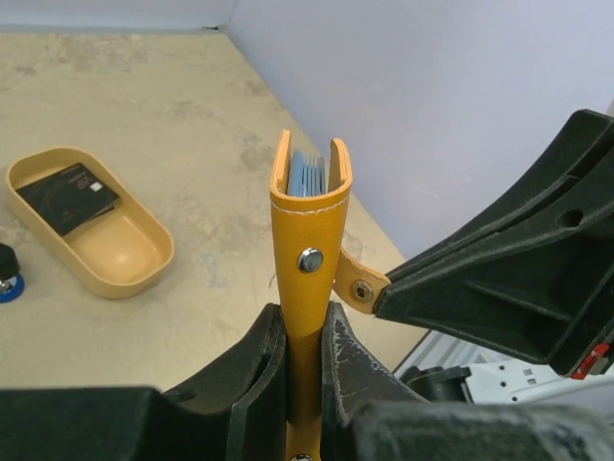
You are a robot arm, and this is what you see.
oval tan tray position in the image: x=141, y=282
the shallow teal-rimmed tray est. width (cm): No shallow teal-rimmed tray visible.
